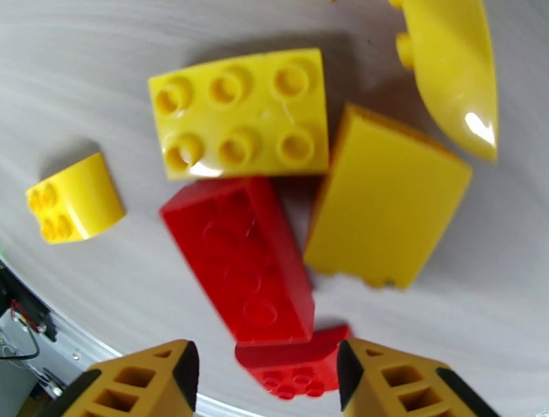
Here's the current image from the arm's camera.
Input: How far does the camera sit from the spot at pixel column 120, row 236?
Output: 12.5 cm
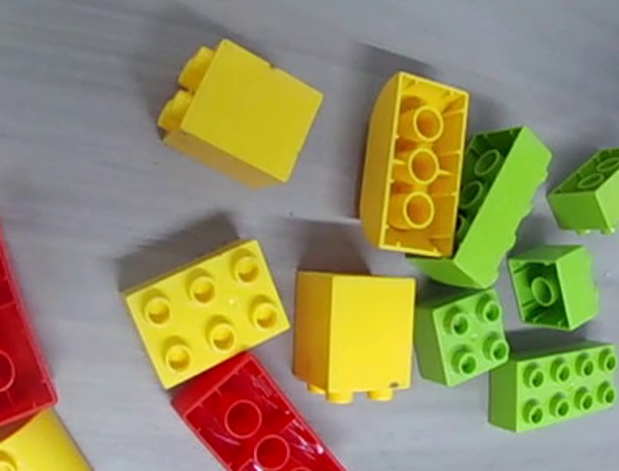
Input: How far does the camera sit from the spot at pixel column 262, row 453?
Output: 21.1 cm
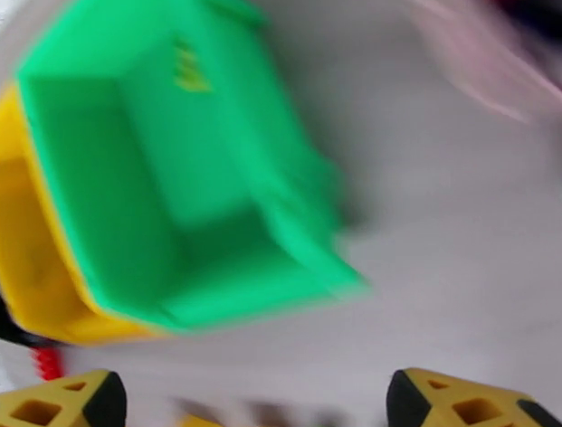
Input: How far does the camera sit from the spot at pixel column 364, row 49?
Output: 17.2 cm
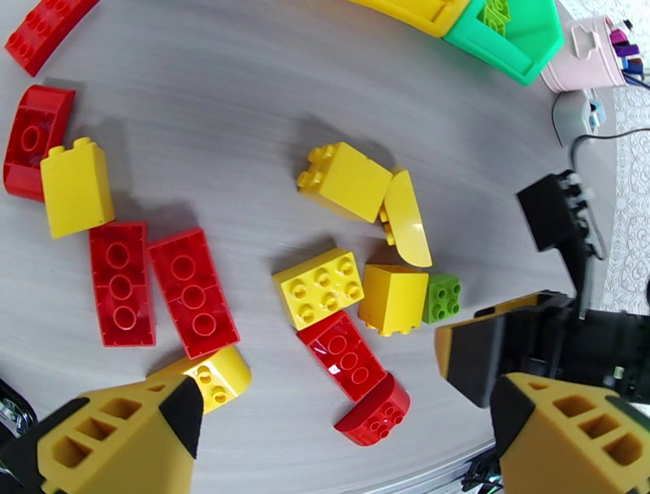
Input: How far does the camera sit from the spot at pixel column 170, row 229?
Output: 17.2 cm
